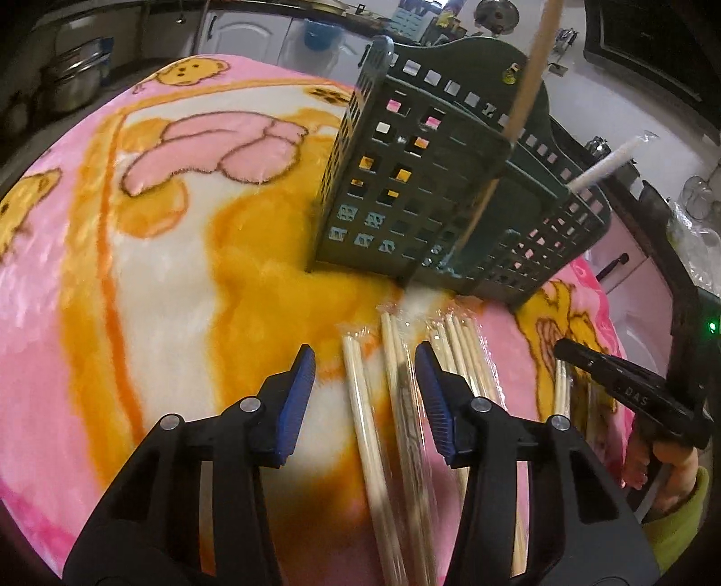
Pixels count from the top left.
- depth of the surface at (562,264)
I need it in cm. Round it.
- Roughly 17cm.
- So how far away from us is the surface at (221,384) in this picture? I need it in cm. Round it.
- Roughly 10cm.
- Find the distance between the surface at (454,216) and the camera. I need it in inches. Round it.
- Roughly 5in.
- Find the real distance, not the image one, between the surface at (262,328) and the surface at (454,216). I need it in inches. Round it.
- Roughly 4in.
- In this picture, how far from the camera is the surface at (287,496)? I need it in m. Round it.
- Roughly 0.08m.
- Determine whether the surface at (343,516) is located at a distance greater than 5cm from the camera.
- Yep.
